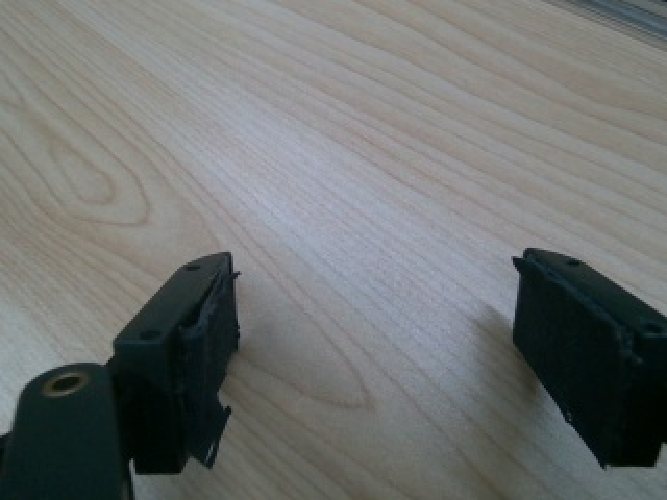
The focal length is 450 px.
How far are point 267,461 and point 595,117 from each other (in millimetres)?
138

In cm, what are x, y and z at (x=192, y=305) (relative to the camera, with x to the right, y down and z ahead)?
(-2.2, 0.9, 7.1)

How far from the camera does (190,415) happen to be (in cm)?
6.9

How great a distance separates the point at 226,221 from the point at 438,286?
2.33 inches

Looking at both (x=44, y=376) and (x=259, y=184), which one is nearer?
(x=44, y=376)

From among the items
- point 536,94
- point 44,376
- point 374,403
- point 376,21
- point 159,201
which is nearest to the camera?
point 44,376

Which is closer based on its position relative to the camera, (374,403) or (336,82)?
(374,403)

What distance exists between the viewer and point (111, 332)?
0.355 feet

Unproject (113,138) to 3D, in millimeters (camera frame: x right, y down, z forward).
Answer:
(-68, -34, 140)

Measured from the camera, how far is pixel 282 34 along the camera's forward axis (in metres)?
0.17

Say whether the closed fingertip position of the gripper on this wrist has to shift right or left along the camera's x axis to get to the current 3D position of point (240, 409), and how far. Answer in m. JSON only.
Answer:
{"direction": "left", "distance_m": 0.031}

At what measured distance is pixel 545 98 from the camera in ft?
0.48

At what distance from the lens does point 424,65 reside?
6.12 inches

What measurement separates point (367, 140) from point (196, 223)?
0.06 meters

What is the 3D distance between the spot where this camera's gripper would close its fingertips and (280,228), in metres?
0.03

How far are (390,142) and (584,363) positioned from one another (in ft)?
0.29

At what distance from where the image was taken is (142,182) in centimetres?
13.1

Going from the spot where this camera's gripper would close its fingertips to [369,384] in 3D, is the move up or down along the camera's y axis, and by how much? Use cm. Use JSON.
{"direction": "down", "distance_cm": 2.4}

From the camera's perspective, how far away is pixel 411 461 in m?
0.10

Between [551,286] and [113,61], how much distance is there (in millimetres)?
157

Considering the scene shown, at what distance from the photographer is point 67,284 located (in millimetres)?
114

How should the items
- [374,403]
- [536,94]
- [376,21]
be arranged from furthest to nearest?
[376,21] → [536,94] → [374,403]

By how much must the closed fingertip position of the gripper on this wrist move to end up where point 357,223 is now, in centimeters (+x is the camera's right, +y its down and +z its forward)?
(-0.4, -1.4, 1.1)

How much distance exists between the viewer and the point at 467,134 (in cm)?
13.9

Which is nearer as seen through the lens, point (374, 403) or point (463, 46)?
point (374, 403)

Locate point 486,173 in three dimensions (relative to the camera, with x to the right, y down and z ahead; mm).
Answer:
(45, -22, 131)
